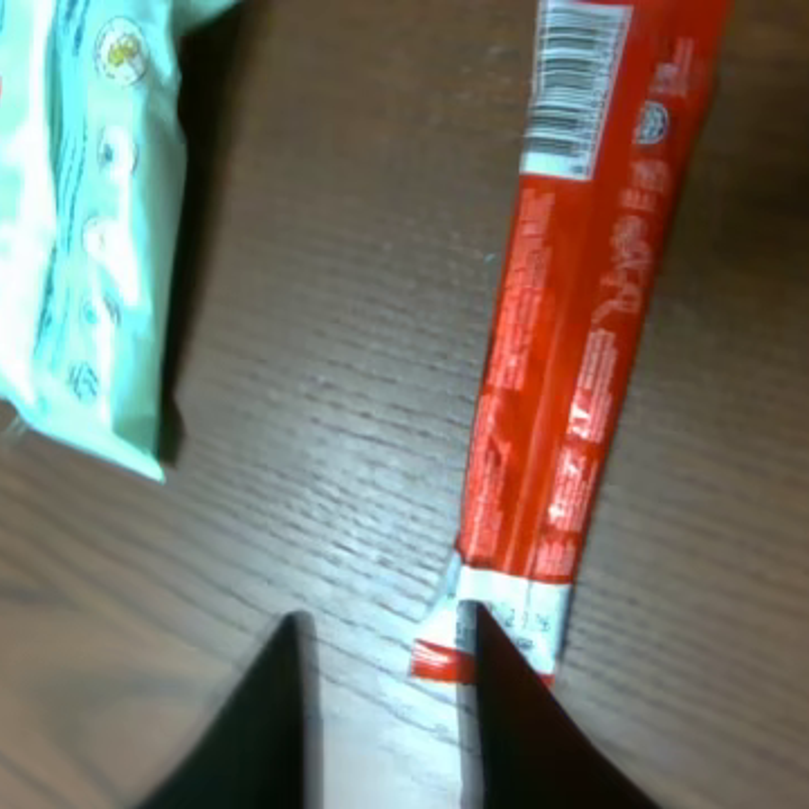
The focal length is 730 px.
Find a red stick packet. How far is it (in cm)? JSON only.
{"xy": [623, 52], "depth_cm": 13.6}
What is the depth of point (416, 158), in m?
0.159
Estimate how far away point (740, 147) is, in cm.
13.8
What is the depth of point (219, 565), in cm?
19.8
